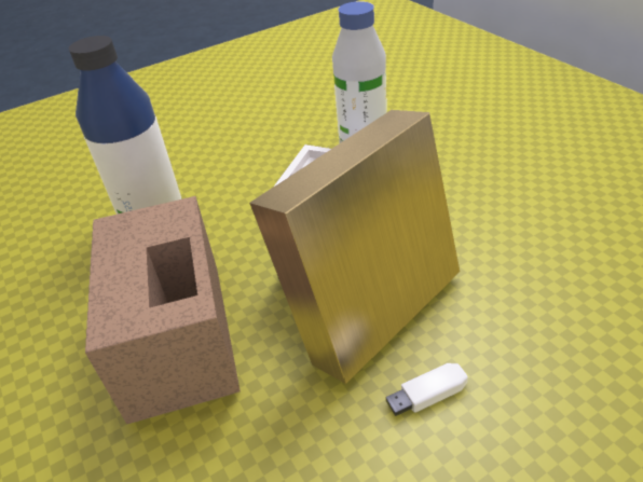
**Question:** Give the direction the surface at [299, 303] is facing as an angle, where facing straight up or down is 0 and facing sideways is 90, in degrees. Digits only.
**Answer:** 90

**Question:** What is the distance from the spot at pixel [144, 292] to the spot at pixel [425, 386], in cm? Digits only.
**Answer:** 18

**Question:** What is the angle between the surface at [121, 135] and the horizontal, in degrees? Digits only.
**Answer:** 90

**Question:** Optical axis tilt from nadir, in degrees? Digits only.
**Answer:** 48

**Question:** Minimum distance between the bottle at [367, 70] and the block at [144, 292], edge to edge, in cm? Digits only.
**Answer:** 18

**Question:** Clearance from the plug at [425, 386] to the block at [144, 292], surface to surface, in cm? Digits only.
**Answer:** 9

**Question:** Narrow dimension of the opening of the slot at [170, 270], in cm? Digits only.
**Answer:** 3

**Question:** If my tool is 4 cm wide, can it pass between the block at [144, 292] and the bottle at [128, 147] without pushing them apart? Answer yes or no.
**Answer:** Yes.

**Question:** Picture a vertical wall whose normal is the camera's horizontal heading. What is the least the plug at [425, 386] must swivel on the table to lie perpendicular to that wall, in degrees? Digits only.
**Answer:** 71

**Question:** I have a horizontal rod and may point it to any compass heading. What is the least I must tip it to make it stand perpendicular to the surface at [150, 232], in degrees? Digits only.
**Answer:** 90

